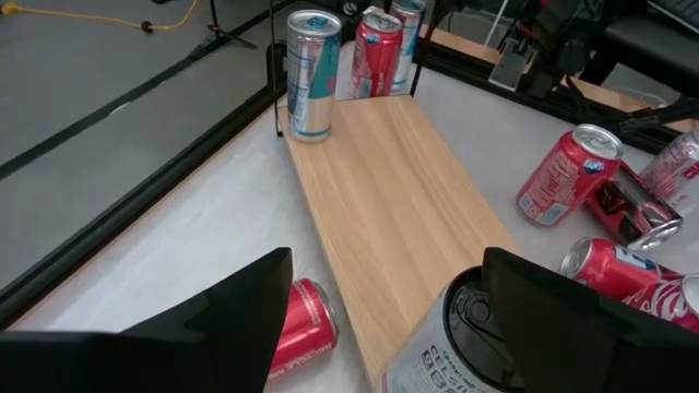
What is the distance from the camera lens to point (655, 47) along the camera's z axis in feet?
2.354

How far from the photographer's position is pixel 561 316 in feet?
0.232

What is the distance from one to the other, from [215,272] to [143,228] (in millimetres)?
97

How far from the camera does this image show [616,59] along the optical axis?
76.8 cm

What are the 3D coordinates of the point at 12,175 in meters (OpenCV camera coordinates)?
(-1.379, -0.102, 1.419)

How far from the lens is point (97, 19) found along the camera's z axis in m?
2.223

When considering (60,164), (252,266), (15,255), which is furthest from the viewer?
(60,164)

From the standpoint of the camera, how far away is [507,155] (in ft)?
1.749

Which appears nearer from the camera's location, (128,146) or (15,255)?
(15,255)

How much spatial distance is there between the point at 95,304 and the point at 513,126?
1.991ft

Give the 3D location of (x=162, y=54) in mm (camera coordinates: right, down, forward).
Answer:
(-1130, -869, 2080)

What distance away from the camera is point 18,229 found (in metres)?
1.270

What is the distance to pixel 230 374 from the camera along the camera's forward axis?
0.066m

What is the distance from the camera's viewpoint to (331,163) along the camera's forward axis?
0.414m

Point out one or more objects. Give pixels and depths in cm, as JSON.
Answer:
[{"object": "dark can", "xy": [459, 344], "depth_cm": 14.0}]

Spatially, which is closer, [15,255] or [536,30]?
[536,30]

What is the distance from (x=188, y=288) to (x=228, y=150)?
0.195 metres

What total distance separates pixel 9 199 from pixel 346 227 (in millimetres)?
1641
